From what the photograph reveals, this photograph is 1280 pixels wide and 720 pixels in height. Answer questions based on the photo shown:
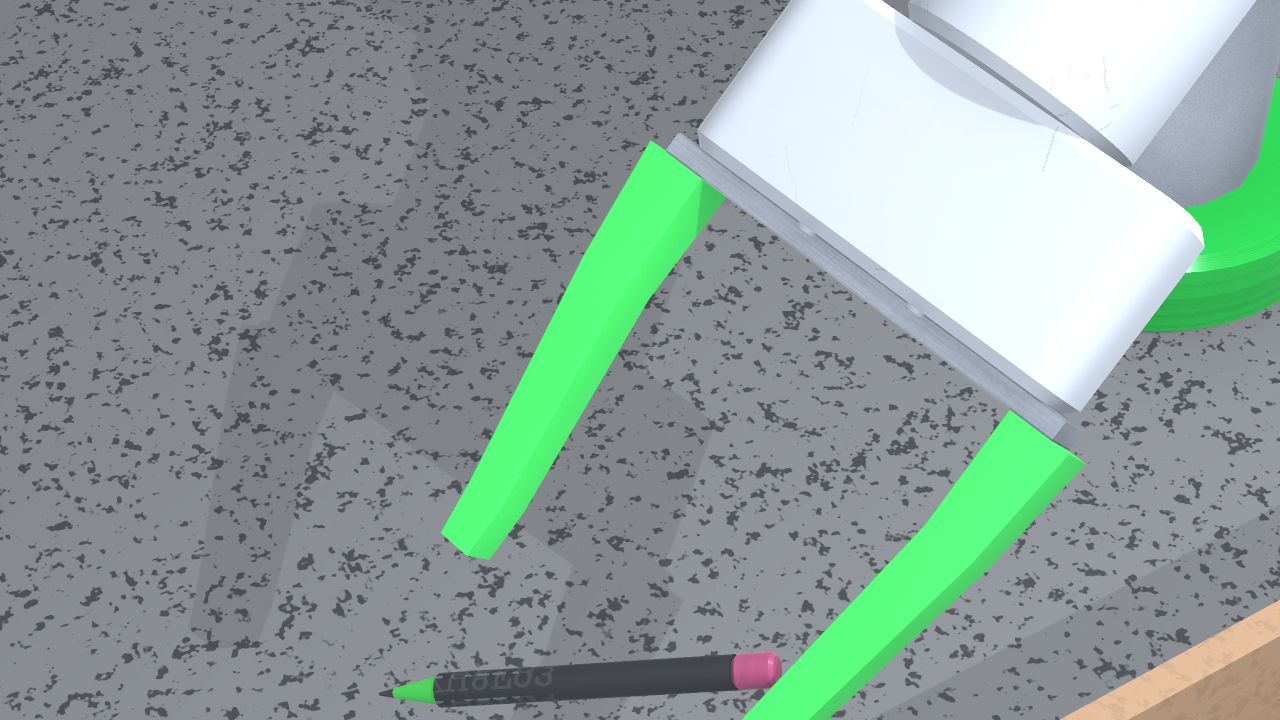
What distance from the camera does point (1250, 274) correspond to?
0.862 meters

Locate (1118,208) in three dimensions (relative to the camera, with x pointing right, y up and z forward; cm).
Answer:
(10.8, 3.4, 56.3)

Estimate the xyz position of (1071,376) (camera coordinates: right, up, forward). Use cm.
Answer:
(9.8, -0.4, 56.6)

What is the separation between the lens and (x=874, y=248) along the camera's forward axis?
0.583 m

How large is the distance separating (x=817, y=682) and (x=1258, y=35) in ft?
1.152

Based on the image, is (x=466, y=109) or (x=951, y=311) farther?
(x=466, y=109)

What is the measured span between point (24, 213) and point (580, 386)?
37.6cm

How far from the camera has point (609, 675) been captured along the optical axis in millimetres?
605

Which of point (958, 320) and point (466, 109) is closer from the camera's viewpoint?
point (958, 320)

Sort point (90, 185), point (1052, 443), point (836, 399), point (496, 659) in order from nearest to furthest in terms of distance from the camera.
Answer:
point (1052, 443) → point (496, 659) → point (836, 399) → point (90, 185)

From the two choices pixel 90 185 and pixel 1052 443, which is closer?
pixel 1052 443

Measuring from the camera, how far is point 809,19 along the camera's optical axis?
598mm

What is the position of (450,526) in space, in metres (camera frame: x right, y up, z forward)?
(-0.048, -0.042, 0.624)

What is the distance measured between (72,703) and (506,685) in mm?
200

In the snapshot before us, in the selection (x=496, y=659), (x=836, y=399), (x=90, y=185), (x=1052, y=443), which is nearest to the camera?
(x=1052, y=443)

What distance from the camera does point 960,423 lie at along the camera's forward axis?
33.20 inches

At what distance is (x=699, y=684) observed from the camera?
1.957 feet

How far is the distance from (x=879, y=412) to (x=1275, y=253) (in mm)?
150

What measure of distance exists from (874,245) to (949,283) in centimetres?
2.1

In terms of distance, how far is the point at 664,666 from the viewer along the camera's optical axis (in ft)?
1.969

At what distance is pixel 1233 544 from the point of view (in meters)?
0.803

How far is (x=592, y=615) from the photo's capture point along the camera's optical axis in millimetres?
781

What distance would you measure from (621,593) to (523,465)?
17.7cm
